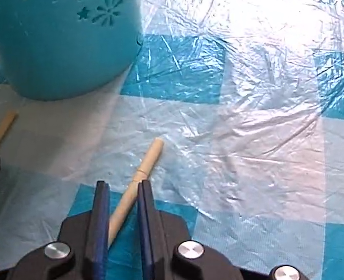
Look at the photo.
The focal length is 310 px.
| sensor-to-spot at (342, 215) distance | 11.7 centimeters. |
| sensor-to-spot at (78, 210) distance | 13.1 centimeters. |
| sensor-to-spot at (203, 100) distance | 16.1 centimeters. |
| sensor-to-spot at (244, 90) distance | 16.2 centimeters. |
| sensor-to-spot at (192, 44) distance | 18.8 centimeters. |
